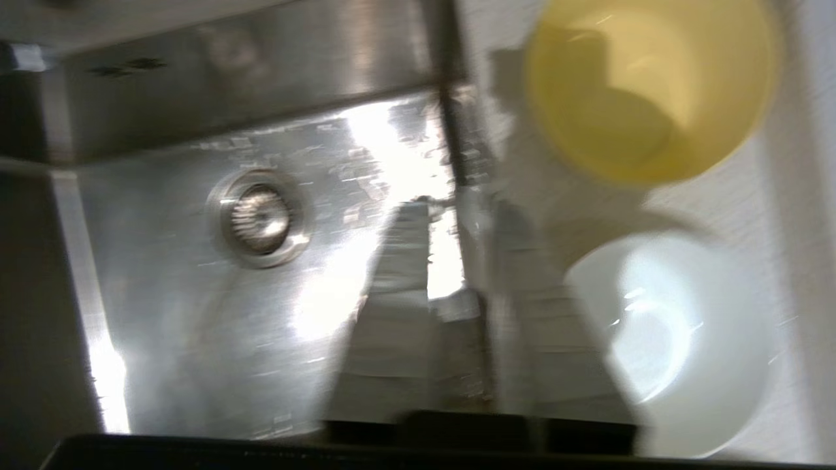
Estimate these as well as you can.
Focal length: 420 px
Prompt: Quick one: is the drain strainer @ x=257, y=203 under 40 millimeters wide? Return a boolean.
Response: False

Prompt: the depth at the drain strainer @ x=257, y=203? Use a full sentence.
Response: Relative to the camera, the drain strainer @ x=257, y=203 sits at a depth of 20 inches.

